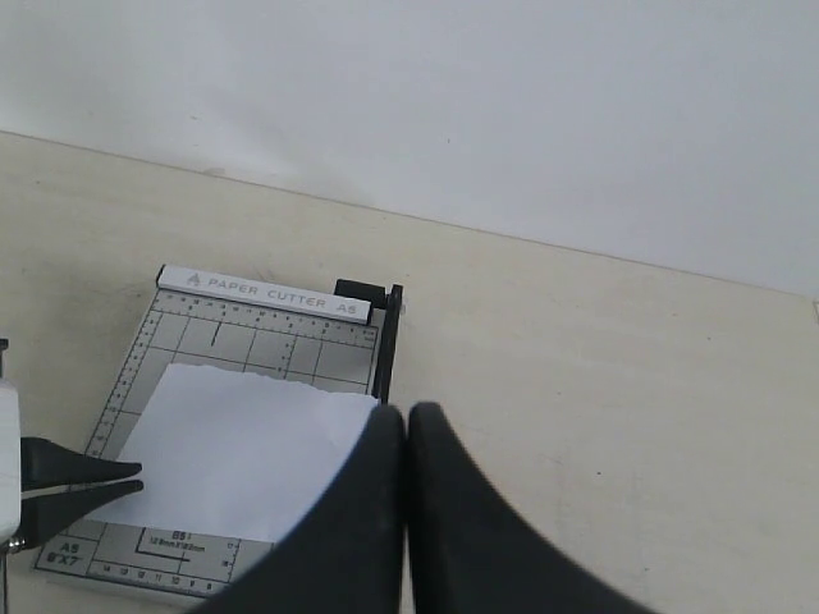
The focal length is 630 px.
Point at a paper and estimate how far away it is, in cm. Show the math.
Pixel: (239, 450)
Opposite edges: (219, 535), (246, 374)
Span in pixels = √((246 − 219)² + (535 − 374)²) = 163 px
True span ≈ 10.8 cm
Distance from the camera = focal length × true span / span in pixels = 630 × 10.8 / 163 = 41.7 cm
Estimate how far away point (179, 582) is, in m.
0.37
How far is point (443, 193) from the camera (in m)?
0.58
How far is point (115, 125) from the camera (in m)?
0.59
